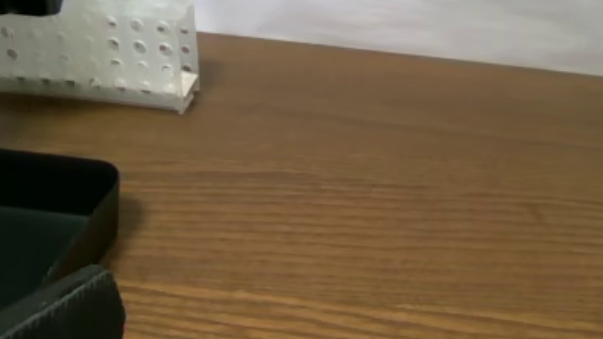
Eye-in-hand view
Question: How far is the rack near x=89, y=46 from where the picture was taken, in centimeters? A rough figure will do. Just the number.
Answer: 46

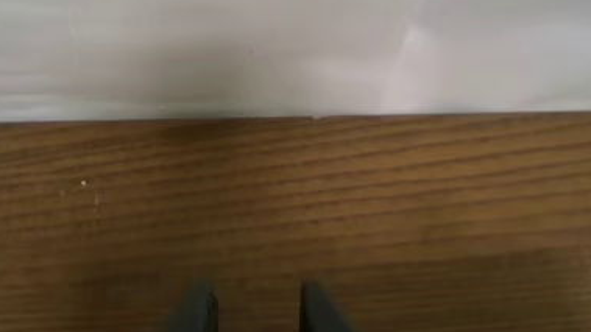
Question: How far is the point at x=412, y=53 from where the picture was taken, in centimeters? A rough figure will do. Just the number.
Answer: 24

